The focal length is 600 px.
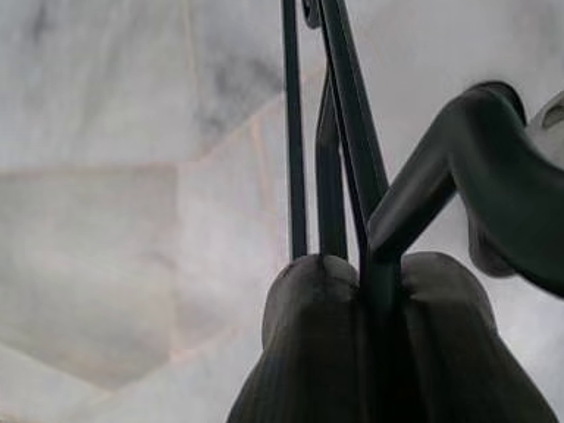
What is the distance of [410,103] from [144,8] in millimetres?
294

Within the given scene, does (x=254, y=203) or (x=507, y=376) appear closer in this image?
(x=507, y=376)

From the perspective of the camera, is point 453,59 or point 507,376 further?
point 453,59

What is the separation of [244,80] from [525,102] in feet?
0.950

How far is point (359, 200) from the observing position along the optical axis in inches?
3.76

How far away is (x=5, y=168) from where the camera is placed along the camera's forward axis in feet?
2.313

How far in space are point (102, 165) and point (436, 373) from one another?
659 millimetres

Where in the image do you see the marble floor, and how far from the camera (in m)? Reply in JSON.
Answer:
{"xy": [47, 56], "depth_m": 0.671}

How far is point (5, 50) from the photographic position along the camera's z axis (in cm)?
67.9

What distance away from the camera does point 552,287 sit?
0.065 metres

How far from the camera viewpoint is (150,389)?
721 millimetres

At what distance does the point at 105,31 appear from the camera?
2.143ft

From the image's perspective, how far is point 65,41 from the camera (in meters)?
0.664

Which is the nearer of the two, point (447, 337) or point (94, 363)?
point (447, 337)

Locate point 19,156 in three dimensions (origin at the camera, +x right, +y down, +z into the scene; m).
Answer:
(-0.295, -0.062, 0.699)

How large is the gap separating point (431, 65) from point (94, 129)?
37.0 cm

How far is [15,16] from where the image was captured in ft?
2.198

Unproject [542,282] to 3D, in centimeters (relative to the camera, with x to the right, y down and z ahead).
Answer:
(3.0, 0.8, 6.5)
